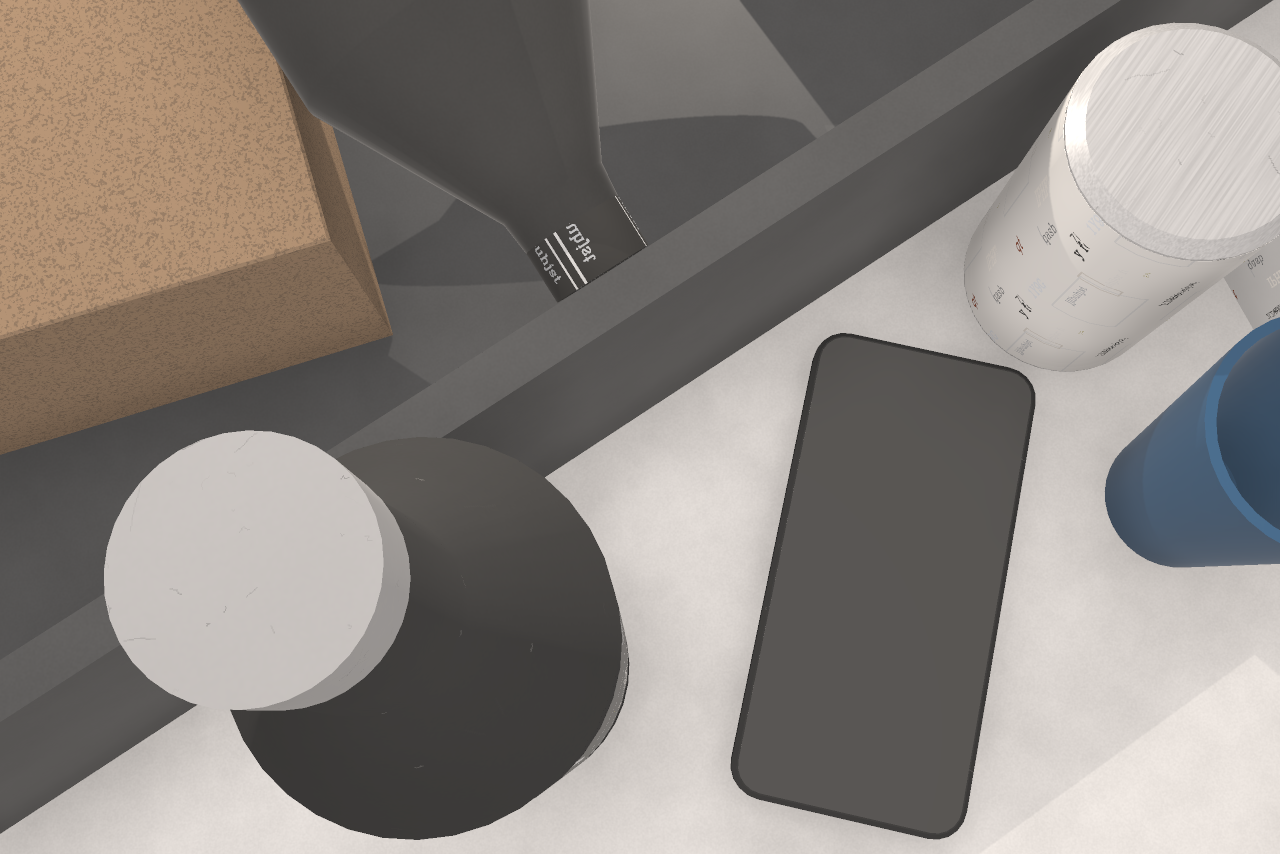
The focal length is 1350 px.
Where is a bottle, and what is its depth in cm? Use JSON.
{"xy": [376, 618], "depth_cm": 14.6}
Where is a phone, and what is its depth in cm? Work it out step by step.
Pixel: (886, 587)
Edges: (842, 818), (937, 352)
Span in the image = √((937 − 842)² + (818 − 352)²) = 476 px
Real span ≈ 15.4 cm
Distance = focal length × real span ÷ span in the image = 1350 × 15.4 ÷ 476 = 43.7 cm
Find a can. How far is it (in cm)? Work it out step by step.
Pixel: (1131, 197)
Edges: (1039, 135), (1235, 268)
Span in the image = √((1235 − 1039)² + (268 − 135)²) = 237 px
Real span ≈ 6.3 cm
Distance = focal length × real span ÷ span in the image = 1350 × 6.3 ÷ 237 = 35.9 cm
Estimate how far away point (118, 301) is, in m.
0.364
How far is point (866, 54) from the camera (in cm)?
48.1
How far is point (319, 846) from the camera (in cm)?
42.8
